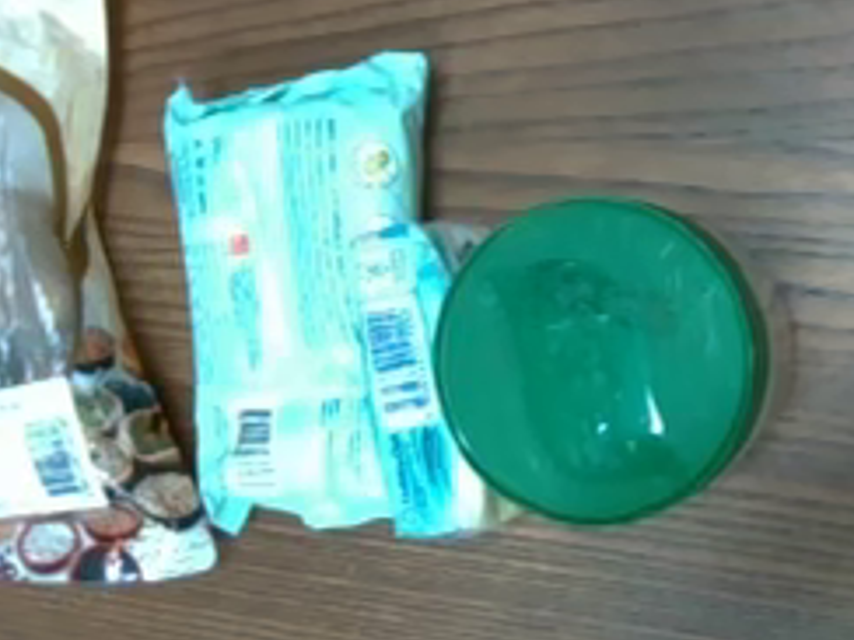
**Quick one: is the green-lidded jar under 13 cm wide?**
Yes.

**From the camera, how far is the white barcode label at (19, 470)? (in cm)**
33.1 cm.

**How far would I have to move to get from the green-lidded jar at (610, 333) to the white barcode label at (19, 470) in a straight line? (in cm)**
19.8 cm.

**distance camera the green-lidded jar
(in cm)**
22.3 cm.

